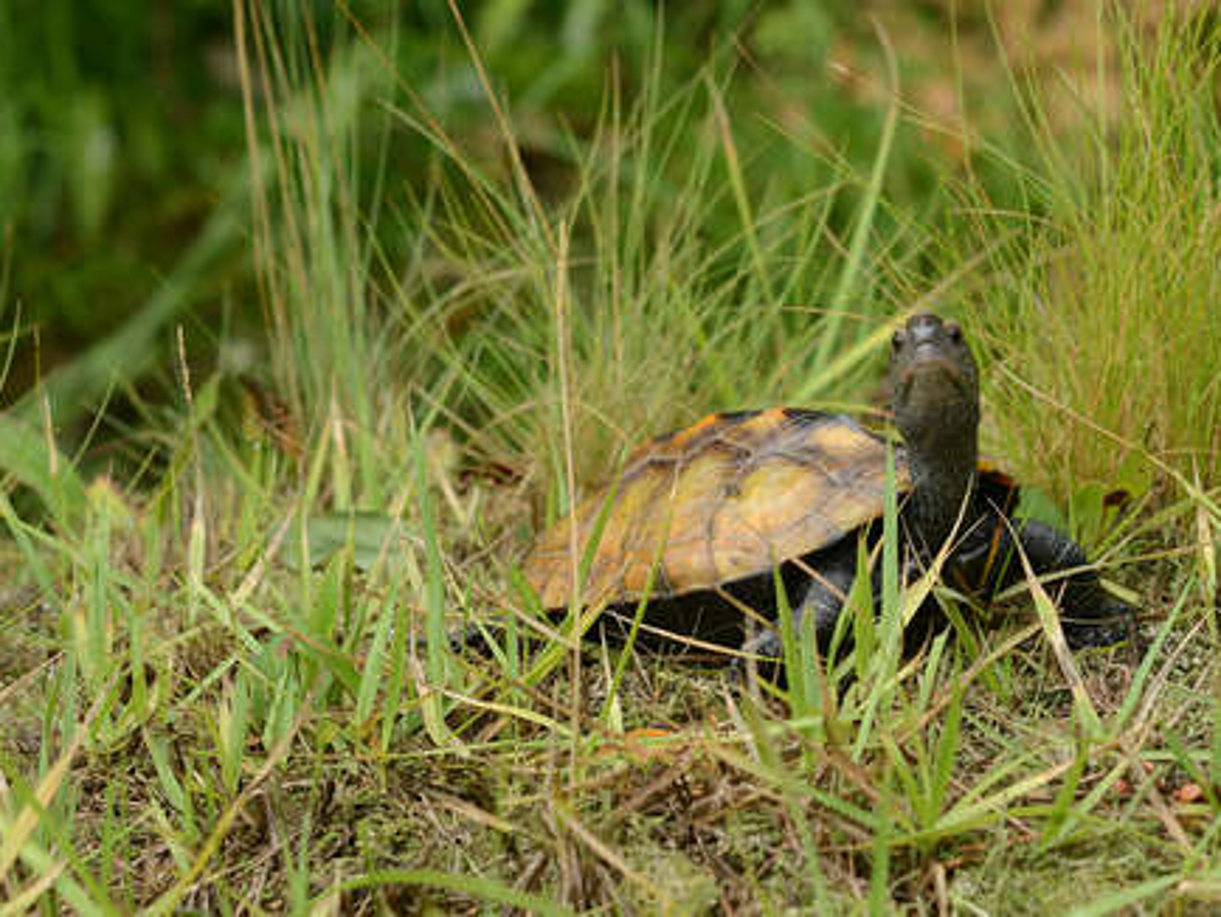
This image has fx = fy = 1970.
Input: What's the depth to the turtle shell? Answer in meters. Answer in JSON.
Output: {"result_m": 0.65}
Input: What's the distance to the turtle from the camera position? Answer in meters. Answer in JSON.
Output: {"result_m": 0.63}
